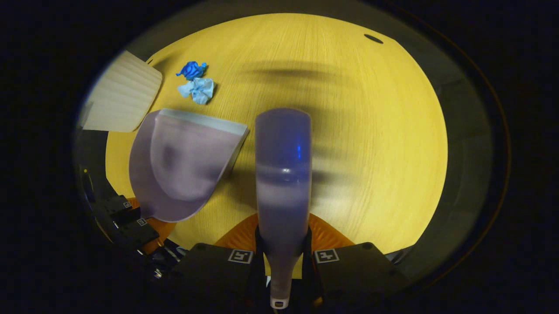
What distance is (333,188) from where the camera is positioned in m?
0.148

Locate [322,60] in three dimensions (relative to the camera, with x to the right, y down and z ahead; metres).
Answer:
(0.061, -0.163, 0.144)

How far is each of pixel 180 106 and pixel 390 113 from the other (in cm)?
31.5

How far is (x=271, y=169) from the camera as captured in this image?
0.252 ft

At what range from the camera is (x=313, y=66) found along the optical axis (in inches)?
5.77

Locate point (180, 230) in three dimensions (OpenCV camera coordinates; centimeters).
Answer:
(-19.5, 15.5, 18.7)

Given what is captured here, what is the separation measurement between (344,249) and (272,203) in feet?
0.186

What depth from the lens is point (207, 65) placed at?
162 millimetres

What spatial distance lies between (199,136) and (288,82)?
0.469ft

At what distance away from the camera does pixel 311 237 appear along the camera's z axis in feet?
0.281

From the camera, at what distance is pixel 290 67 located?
0.150 m

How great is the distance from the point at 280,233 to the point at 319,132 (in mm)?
121

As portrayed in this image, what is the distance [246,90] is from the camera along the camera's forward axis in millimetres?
157

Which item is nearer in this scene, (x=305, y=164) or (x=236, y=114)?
(x=305, y=164)

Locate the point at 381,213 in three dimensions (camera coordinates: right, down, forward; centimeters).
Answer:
(13.8, 8.3, 14.1)

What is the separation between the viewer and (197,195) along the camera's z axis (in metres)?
0.170

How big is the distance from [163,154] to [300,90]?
238 millimetres

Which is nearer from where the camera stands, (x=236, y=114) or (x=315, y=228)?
(x=315, y=228)

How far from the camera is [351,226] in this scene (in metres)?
0.146

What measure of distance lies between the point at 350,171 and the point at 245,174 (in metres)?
0.122

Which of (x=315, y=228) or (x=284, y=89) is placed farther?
(x=284, y=89)
